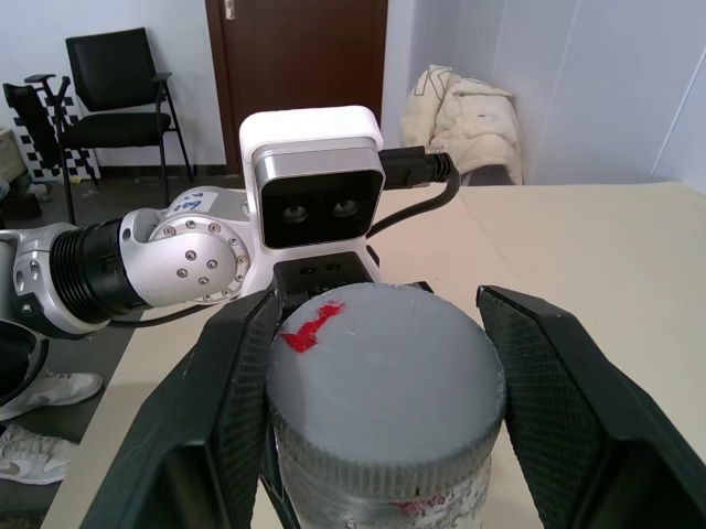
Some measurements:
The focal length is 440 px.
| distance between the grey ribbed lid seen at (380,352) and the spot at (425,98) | 1.386 m |
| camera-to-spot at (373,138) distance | 0.150 m |
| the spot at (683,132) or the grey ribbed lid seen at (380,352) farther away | the spot at (683,132) |
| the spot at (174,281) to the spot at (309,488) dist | 0.183 m |
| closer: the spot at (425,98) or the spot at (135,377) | the spot at (135,377) |
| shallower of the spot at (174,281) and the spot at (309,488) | the spot at (309,488) |
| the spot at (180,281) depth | 0.238 m |
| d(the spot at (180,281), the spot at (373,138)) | 0.143 m |
